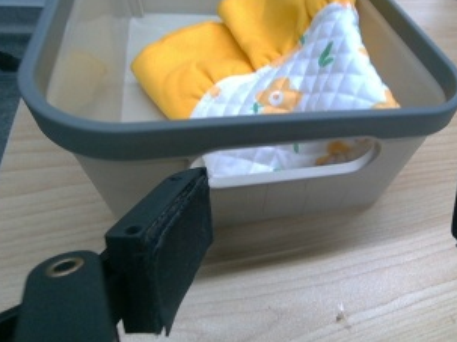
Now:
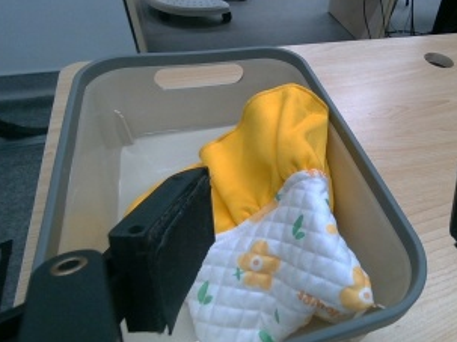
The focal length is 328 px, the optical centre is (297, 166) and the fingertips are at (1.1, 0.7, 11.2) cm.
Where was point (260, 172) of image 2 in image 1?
[284, 21]
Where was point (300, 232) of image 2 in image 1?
[328, 58]
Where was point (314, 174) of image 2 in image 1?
[346, 5]
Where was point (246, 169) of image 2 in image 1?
[269, 20]
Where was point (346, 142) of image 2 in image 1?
out of view
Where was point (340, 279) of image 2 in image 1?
[371, 95]
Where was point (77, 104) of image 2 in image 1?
out of view
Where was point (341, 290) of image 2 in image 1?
[372, 105]
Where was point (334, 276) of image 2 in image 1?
[364, 92]
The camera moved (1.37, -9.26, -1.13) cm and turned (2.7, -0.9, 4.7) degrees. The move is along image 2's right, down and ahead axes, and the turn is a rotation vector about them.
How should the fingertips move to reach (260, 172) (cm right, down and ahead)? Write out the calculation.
In image 1: (284, 21)
Lens distortion: small
Without the rotation = (284, 21) rotated by (-2.7, 0.9, -4.7) degrees = (278, 40)
Shift in y = 40 - 172 = -132 px
Pixels from centre = 40 - 166 = -126 px
Depth = (focal length × move down - pixels from centre × move ahead) / shift = (328 × (-9.26) - (-126) × (-1.13)) / (-132) = (-3037.28 - 142.38) / (-132) = -3179.66 / (-132) = 24.1 cm
Right of the camera = (x - centre x) × depth / focal length = (260 - 297) × 24.1 / 328 = -2.7 cm
Down from the camera = (y - centre y) × depth / focal length = (172 - 166) × 24.1 / 328 = 0.4 cm
From the fingertips = (right, down, depth) - fingertips = (-2.7, 0.4, 24.1) - (1.1, 0.7, 11.2) = (-3.8, -0.3, 12.9) cm
Between the fingers? no
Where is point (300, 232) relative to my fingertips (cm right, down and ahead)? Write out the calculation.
In image 1: (328, 58)
Lens distortion: small
Without the rotation = (328, 58) rotated by (-2.7, 0.9, -4.7) degrees = (325, 72)
Shift in y = 72 - 232 = -160 px
Pixels from centre = 72 - 166 = -94 px
Depth = (focal length × move down - pixels from centre × move ahead) / shift = (328 × (-9.26) - (-94) × (-1.13)) / (-160) = (-3037.28 - 106.22) / (-160) = -3143.5 / (-160) = 19.6 cm
Right of the camera = (x - centre x) × depth / focal length = (300 - 297) × 19.6 / 328 = 0.2 cm
Down from the camera = (y - centre y) × depth / focal length = (232 - 166) × 19.6 / 328 = 3.9 cm
From the fingertips = (right, down, depth) - fingertips = (0.2, 3.9, 19.6) - (1.1, 0.7, 11.2) = (-0.9, 3.2, 8.4) cm
Between the fingers? no
